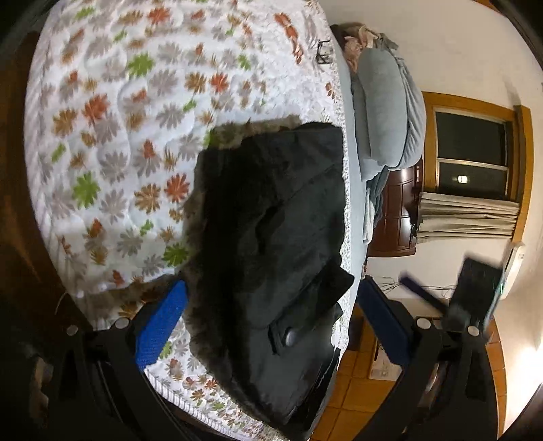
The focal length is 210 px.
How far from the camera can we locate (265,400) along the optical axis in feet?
0.47

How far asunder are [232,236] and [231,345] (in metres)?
0.07

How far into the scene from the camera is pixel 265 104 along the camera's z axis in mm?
140

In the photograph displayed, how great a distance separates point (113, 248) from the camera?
7.4cm

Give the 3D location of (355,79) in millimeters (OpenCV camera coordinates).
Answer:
(468, -815, 907)

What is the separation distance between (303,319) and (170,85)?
7.55 inches

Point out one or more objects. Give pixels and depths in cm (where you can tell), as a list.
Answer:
- dark wooden headboard (394, 216): 189.7 cm
- buttoned pocket (305, 319): 16.9 cm
- floral quilt (112, 142): 6.5 cm
- curtain (469, 217)

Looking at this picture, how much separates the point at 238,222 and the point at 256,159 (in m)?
0.03

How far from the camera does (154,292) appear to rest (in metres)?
0.10

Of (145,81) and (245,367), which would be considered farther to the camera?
(245,367)

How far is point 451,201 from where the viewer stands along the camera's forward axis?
1.51 m

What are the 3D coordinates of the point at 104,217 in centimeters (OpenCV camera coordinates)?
(-7.3, -0.2, 6.9)

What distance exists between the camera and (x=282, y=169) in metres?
0.10

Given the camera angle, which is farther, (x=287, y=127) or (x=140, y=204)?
(x=287, y=127)

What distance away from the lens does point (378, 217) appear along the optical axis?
156.4 cm

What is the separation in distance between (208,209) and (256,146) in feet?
0.14

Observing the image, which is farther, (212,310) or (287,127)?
(287,127)

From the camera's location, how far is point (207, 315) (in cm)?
11.6
